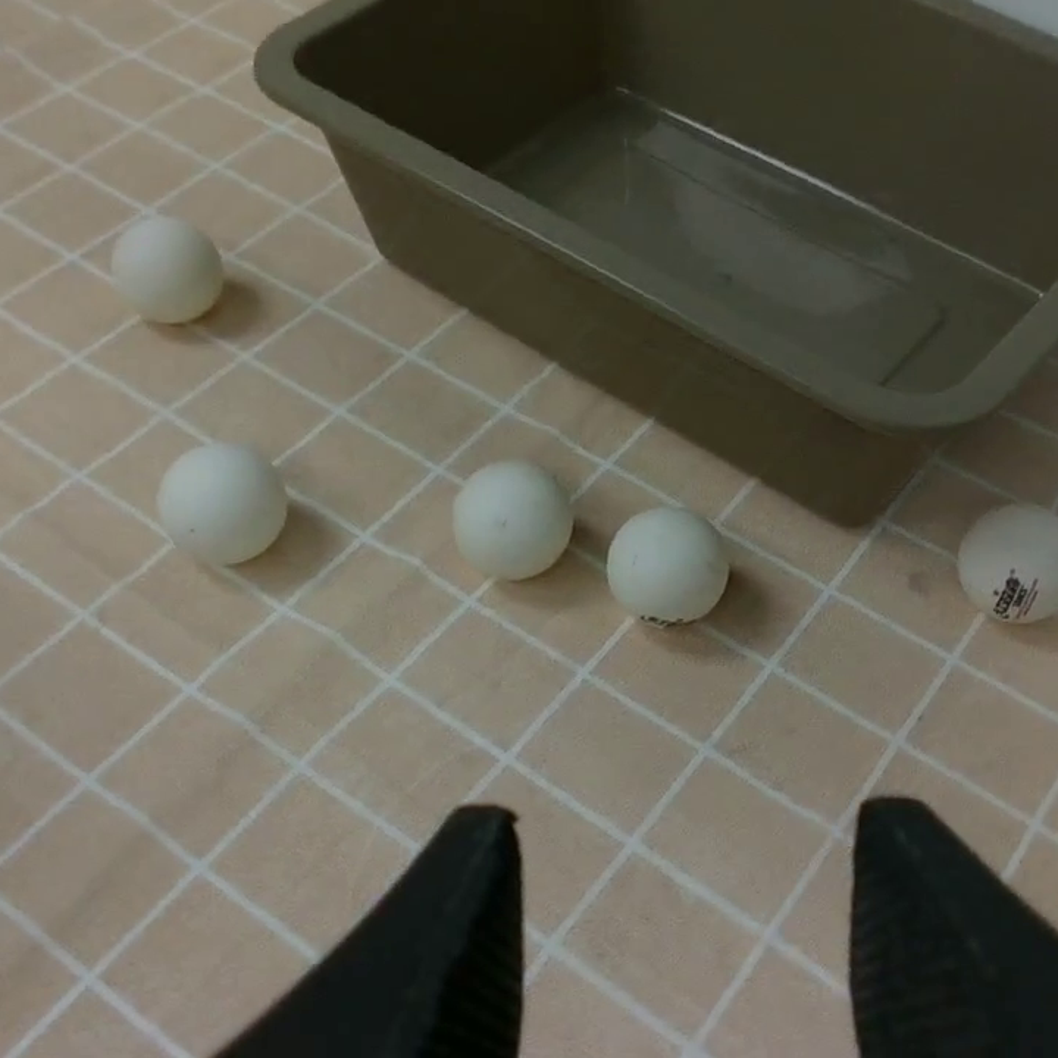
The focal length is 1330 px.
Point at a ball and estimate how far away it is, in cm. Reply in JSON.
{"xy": [1021, 553], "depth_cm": 43.3}
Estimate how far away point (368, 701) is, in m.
0.42
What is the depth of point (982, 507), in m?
0.49
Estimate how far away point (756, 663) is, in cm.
44.1
